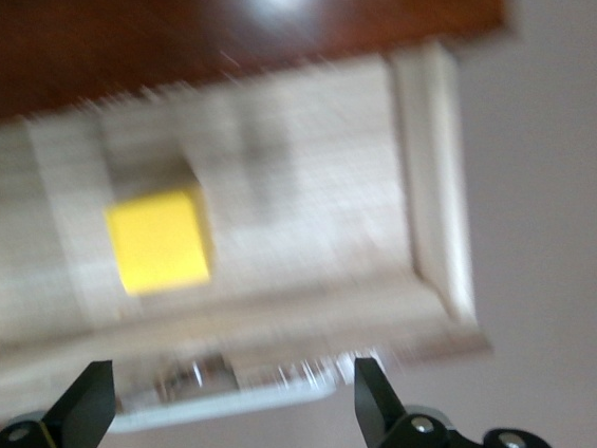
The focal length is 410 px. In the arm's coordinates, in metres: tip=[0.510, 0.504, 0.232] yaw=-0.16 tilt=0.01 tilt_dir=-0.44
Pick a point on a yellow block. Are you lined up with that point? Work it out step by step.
Yellow block: pixel (159, 231)
Going straight down, the gripper lands at: (244, 266)
Error right in the image ≈ -0.054 m
Error up in the image ≈ 0.039 m
Image right, in the arm's axes = (cos(yaw), sin(yaw)) = (cos(-0.16), sin(-0.16)) = (0.987, -0.159)
Image up, in the arm's axes = (-sin(yaw), cos(yaw)) = (0.159, 0.987)
Move = error right · image right + error up · image up = -0.054 · (0.987, -0.159) + 0.039 · (0.159, 0.987) = (-0.047, 0.047) m
New position = tip + move = (0.510, 0.504) + (-0.047, 0.047) = (0.463, 0.551) m
Distance to move = √((-0.047)² + 0.047²) = 0.066 m
Lined up (within 0.02 m)? 0.066 ≥ 0.02, so no
